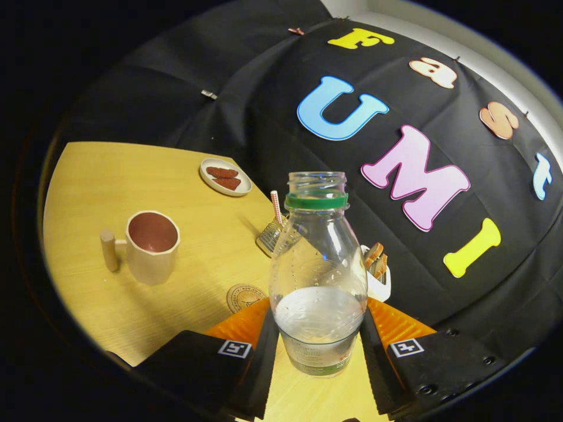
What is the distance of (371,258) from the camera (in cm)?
38.2

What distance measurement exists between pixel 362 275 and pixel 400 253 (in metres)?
0.645

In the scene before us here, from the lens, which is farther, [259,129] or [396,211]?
[259,129]

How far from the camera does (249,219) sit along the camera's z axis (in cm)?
61.6

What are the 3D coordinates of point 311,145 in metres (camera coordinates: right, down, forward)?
(0.108, -0.293, 0.703)

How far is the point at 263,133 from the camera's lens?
0.801m

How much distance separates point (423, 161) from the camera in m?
0.525

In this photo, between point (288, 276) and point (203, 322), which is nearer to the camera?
point (288, 276)

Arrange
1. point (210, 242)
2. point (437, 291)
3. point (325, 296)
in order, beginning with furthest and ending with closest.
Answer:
1. point (437, 291)
2. point (210, 242)
3. point (325, 296)

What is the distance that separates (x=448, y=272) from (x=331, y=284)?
2.569 feet

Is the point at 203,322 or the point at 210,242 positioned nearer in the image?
the point at 203,322

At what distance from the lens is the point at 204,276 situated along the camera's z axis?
0.340 meters

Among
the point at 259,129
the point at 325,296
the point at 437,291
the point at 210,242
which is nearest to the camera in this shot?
the point at 325,296

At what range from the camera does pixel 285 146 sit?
755mm

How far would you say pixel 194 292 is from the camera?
295 mm

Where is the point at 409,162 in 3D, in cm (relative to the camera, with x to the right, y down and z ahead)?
(43.8, -20.8, 54.9)

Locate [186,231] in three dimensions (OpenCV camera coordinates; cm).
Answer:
(-22.7, 5.0, 41.2)

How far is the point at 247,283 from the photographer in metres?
0.384

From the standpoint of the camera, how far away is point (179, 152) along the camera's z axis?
71.9 cm

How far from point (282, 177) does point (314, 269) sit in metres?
0.706

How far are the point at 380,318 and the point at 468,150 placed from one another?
2.645ft

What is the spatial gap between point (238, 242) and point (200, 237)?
0.108m

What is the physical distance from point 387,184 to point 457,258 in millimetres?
453
